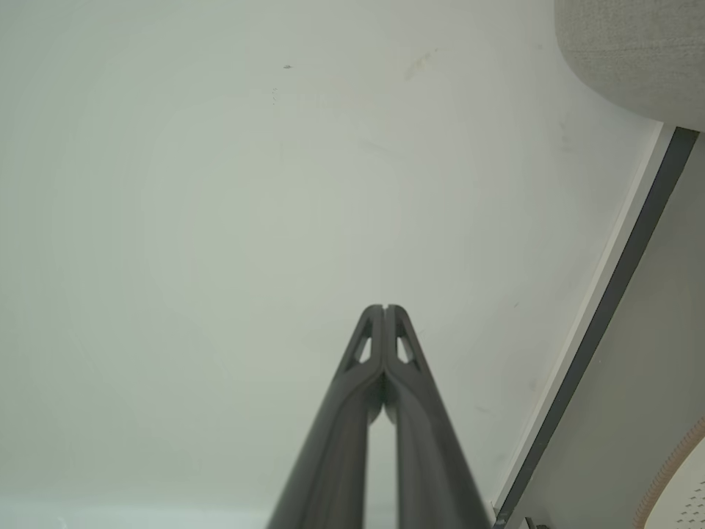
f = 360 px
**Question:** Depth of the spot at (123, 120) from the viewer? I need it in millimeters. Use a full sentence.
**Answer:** From where the picture was taken, the spot at (123, 120) is about 519 millimeters away.

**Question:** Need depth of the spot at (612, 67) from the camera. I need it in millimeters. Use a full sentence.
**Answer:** By my estimate, the spot at (612, 67) is 264 millimeters from the camera.

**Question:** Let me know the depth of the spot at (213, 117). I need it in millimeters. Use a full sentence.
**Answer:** In this image, the depth of the spot at (213, 117) is roughly 512 millimeters.

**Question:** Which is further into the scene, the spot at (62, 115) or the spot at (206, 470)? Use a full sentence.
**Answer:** Of the spot at (62, 115) and the spot at (206, 470), the one with the larger depth is the spot at (206, 470).

